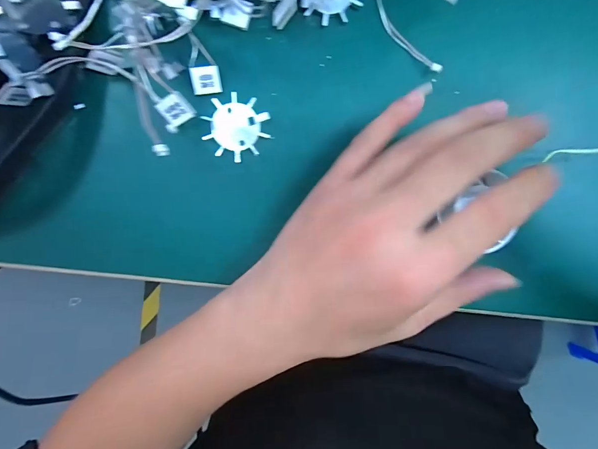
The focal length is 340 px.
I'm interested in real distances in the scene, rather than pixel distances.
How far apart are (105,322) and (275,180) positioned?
359 millimetres

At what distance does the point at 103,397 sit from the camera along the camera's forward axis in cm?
24.7

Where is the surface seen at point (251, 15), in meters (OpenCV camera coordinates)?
(-0.029, -0.129, 0.205)

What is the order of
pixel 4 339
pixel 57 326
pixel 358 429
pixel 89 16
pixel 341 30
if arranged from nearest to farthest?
pixel 89 16 < pixel 341 30 < pixel 358 429 < pixel 4 339 < pixel 57 326

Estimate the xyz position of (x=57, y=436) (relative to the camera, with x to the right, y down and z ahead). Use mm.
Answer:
(-166, 145, 239)

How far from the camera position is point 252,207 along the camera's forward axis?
22.4 cm

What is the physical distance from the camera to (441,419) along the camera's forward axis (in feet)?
0.892

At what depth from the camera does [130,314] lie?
485 mm

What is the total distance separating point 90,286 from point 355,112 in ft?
1.237

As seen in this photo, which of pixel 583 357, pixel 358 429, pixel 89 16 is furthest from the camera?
pixel 583 357

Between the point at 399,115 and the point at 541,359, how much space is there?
122.0cm

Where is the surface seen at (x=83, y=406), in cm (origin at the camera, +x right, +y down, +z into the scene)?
(-15.3, 12.9, 24.7)

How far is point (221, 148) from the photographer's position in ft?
0.691

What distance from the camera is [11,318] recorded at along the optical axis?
305 mm

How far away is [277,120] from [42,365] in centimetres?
34.9

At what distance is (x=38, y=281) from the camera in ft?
1.114

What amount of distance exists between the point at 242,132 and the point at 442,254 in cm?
13.6

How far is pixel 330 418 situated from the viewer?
0.271 m

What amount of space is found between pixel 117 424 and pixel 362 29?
1.023ft

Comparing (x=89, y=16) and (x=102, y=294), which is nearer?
(x=89, y=16)

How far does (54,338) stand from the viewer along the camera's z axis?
1.192 ft

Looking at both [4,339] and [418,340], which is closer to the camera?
[4,339]

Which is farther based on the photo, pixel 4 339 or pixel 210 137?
pixel 4 339
